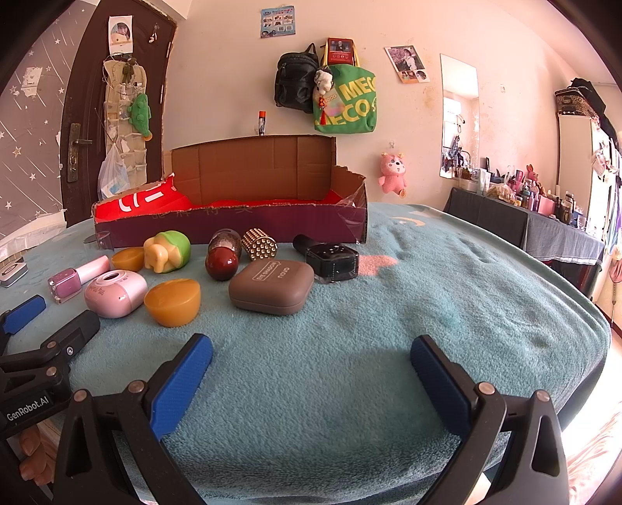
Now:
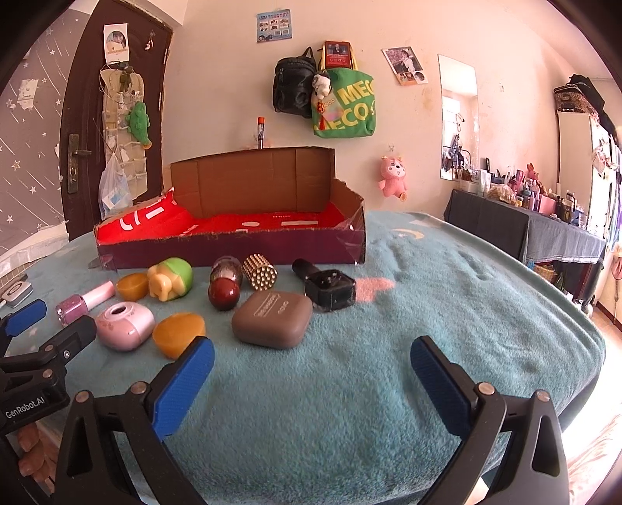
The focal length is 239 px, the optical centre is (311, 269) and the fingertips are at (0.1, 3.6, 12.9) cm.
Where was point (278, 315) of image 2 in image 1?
[278, 279]
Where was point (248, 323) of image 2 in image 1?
[246, 287]
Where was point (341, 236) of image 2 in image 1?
[343, 213]
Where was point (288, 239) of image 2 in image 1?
[289, 214]
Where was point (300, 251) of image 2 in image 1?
[301, 228]
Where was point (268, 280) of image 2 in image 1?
[267, 253]
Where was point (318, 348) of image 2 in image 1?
[320, 316]
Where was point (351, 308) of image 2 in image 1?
[353, 280]
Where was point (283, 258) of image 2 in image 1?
[284, 235]
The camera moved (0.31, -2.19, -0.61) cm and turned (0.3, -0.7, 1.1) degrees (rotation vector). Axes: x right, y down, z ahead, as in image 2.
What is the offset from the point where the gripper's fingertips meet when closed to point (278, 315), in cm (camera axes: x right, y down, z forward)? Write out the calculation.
Same point in image 1: (278, 279)
Lens distortion: small
With the camera's turn undone = (278, 279) rotated by (-0.3, 0.7, -1.1) degrees = (281, 281)
Parallax in y = 281 - 315 = -34 px
Pixels from centre = 281 - 269 = 12 px
Depth = (focal length * move down - pixels from centre * move ahead) / parallax = (239 * (-2.19) - 12 * (-0.61)) / (-34) = (-523.41 - (-7.32)) / (-34) = -516.09 / (-34) = 15.2 cm
Right of the camera = (x - centre x) * depth / focal length = (278 - 311) * 15.2 / 239 = -2.1 cm
Down from the camera = (y - centre y) * depth / focal length = (315 - 269) * 15.2 / 239 = 2.9 cm
Offset = (right, down, depth) - fingertips = (-2.1, 2.9, 15.2) - (0.1, 3.6, 12.9) = (-2.2, -0.7, 2.3) cm
Would the fingertips close on that exact spot? no
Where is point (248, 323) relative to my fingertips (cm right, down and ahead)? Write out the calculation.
Same point in image 1: (246, 287)
Lens distortion: small
With the camera's turn undone = (246, 287) rotated by (-0.3, 0.7, -1.1) degrees = (249, 289)
Parallax in y = 289 - 323 = -34 px
Pixels from centre = 289 - 269 = 20 px
Depth = (focal length * move down - pixels from centre * move ahead) / parallax = (239 * (-2.19) - 20 * (-0.61)) / (-34) = (-523.41 - (-12.2)) / (-34) = -511.21 / (-34) = 15.0 cm
Right of the camera: about -4.2 cm
Down from the camera: about 3.5 cm
Offset = (right, down, depth) - fingertips = (-4.2, 3.5, 15.0) - (0.1, 3.6, 12.9) = (-4.3, -0.1, 2.1) cm
Would the fingertips close on that exact spot? no
